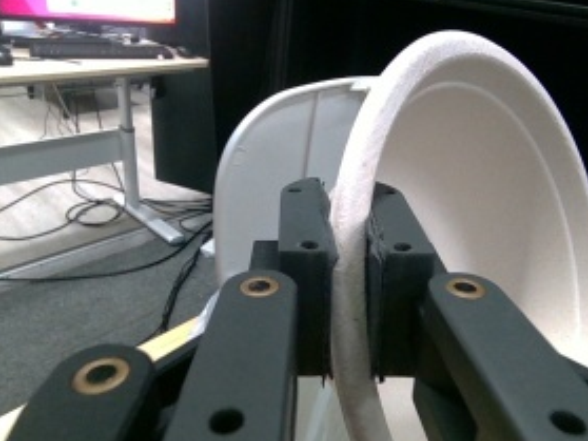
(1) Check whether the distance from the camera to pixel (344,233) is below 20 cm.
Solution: Yes.
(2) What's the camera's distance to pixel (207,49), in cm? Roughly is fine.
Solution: 155
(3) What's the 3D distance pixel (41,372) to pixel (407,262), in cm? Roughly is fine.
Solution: 143
